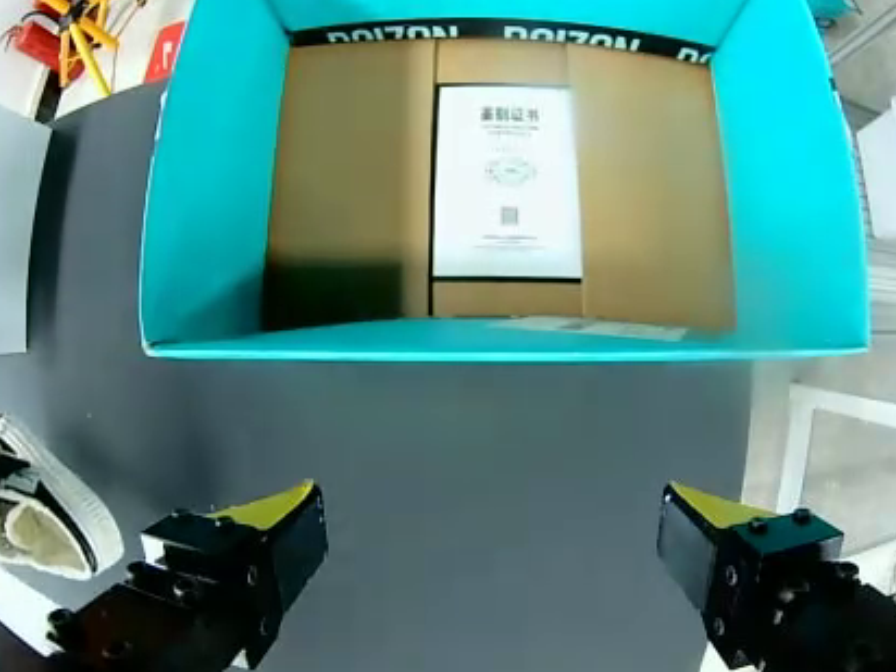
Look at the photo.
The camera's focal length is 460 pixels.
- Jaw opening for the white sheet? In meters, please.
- The real-world width of the white sheet is close to 0.113 meters.
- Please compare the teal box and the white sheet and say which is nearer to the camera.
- In the comparison between the teal box and the white sheet, the closer to the camera is the teal box.
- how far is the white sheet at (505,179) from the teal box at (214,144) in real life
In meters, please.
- The Euclidean distance from the teal box to the white sheet measures 0.220 meters.
